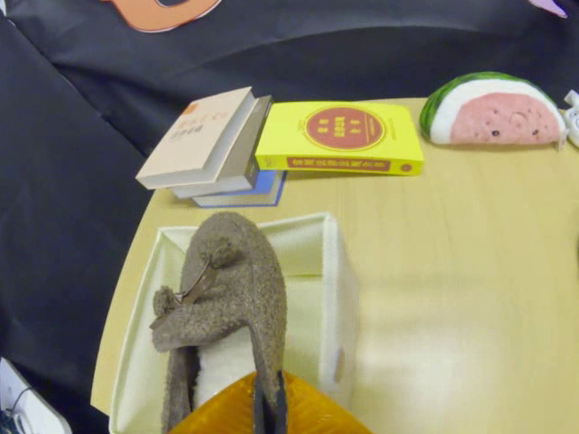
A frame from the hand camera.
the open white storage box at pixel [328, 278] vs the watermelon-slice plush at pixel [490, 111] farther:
The watermelon-slice plush.
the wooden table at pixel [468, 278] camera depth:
306 millimeters.
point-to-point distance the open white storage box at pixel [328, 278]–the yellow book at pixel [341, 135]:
330 millimeters.
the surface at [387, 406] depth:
236 millimeters.
